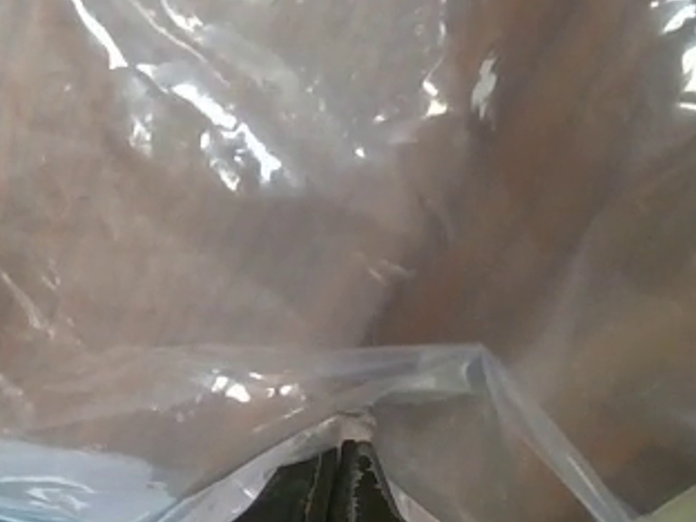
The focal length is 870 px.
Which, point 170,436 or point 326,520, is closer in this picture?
point 326,520

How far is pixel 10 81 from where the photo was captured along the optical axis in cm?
13.1

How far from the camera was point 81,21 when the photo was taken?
124mm

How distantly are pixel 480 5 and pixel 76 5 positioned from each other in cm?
5.5

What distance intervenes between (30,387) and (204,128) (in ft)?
0.22

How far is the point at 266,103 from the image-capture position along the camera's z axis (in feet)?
0.41

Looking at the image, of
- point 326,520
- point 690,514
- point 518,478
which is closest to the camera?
point 326,520

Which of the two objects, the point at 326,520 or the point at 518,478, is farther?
the point at 518,478

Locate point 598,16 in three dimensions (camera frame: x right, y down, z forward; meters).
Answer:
(0.031, -0.030, 0.108)

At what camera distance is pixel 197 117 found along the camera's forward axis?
12.8 cm

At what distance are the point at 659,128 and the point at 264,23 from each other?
5.4 centimetres

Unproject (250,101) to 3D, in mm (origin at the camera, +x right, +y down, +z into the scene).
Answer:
(-13, -22, 124)

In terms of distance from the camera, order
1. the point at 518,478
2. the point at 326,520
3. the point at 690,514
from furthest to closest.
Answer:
the point at 518,478 > the point at 690,514 > the point at 326,520

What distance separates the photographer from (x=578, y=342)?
0.14 meters

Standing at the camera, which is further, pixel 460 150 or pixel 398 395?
pixel 398 395

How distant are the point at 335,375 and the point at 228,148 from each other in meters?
0.04

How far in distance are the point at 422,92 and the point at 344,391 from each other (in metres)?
0.06

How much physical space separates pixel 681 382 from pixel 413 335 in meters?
0.04

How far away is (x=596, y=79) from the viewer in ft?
0.37

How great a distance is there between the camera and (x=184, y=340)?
0.498 feet

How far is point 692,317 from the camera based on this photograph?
0.13 metres

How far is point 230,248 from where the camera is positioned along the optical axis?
0.14 metres

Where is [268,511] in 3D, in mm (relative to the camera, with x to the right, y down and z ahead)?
(-10, 32, 109)
